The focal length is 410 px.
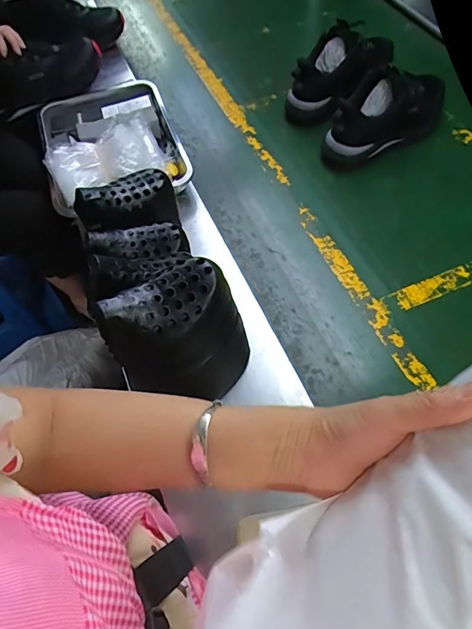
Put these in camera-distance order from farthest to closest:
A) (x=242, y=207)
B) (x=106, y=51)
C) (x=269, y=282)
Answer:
1. (x=106, y=51)
2. (x=242, y=207)
3. (x=269, y=282)

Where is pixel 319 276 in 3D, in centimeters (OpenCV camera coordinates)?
(14.6, -6.7, 71.3)

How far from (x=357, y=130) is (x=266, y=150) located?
7.34 inches

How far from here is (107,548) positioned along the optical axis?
26.3 centimetres

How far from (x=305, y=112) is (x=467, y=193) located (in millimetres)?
372

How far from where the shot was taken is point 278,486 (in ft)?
0.869

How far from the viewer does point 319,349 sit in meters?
0.643

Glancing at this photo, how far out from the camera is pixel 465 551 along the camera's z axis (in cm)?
17.0

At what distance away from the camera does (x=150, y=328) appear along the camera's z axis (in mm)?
437

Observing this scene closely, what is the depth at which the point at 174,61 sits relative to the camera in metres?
1.037

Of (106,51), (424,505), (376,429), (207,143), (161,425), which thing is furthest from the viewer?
(106,51)

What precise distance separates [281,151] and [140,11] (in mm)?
656

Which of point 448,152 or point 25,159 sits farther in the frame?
point 25,159

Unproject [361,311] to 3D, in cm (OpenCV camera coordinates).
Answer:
(20.7, -0.4, 67.4)

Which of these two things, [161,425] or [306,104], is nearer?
[161,425]

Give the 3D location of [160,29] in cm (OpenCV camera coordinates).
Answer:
(-19.9, -74.5, 107.0)

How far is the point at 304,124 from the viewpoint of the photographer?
2.951ft

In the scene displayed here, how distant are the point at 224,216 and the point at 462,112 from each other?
0.593 m

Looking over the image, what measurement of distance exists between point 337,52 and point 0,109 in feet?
2.430

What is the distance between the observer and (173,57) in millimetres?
1044

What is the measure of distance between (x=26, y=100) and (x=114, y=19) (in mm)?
283

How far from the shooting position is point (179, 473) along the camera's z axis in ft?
0.947
